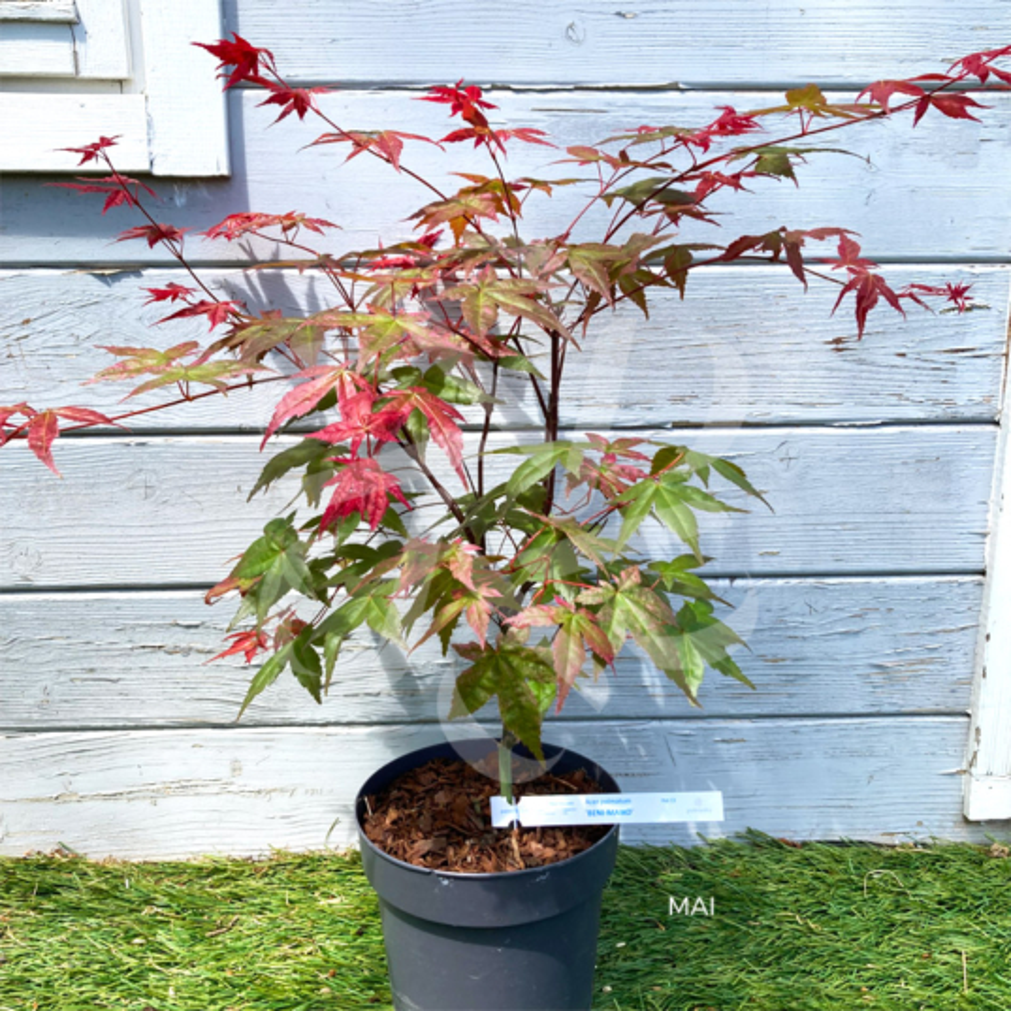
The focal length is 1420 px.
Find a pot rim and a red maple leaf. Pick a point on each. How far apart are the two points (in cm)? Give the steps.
Pot rim: pixel (481, 874), depth ~ 101.0 cm
Red maple leaf: pixel (266, 221), depth ~ 109.2 cm
Difference in the image plane ~ 50.9 cm
Depth difference = 109.2 - 101.0 = 8.2 cm
Straight-line distance = sqrt(difference in the image plane**2 + depth difference**2) = sqrt(50.9**2 + 8.2**2) = 51.6 cm
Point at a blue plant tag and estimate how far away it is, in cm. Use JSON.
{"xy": [609, 808], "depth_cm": 102.5}
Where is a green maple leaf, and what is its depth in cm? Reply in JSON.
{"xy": [509, 686], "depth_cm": 95.2}
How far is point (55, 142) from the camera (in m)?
1.151
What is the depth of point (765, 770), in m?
1.329
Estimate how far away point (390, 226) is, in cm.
120.3
